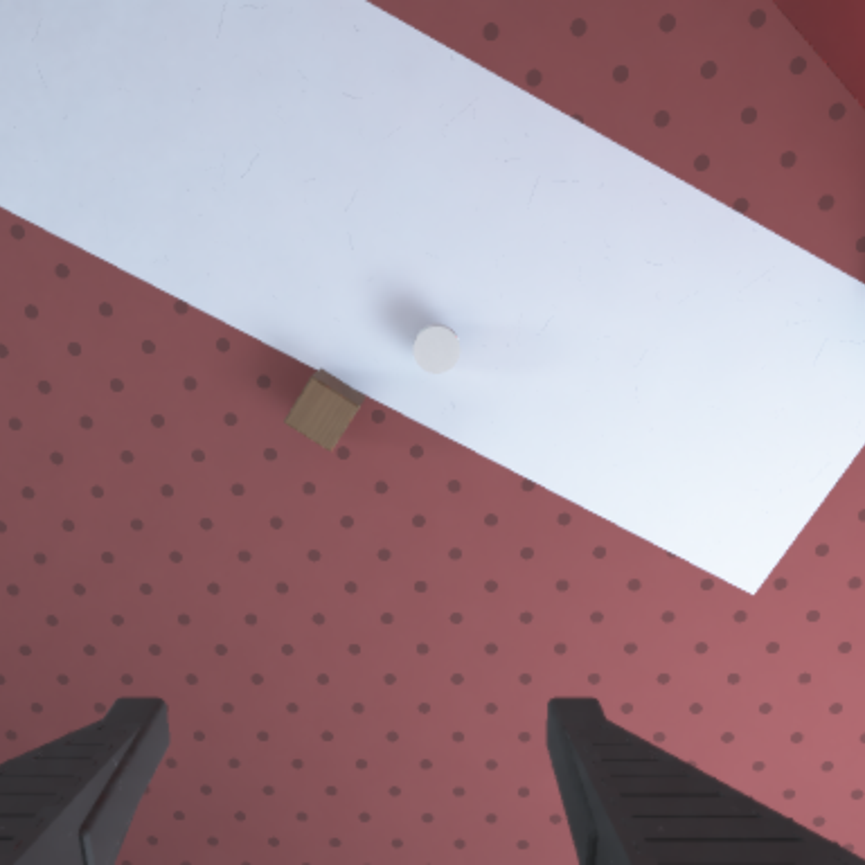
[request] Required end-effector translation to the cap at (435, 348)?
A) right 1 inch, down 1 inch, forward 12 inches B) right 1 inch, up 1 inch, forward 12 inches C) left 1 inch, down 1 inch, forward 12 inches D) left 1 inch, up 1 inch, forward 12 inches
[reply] B
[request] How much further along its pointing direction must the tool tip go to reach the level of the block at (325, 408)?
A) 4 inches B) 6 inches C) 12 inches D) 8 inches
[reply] C
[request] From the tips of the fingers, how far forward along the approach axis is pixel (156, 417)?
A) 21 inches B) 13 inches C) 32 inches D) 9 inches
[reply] B
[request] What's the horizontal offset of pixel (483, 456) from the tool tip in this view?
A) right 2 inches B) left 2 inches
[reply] A
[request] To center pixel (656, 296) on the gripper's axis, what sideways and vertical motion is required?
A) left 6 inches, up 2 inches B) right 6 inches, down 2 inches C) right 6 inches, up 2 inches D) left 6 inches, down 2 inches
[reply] C
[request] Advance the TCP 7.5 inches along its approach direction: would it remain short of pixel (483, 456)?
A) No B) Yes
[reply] B
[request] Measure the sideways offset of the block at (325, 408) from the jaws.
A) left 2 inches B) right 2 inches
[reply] A
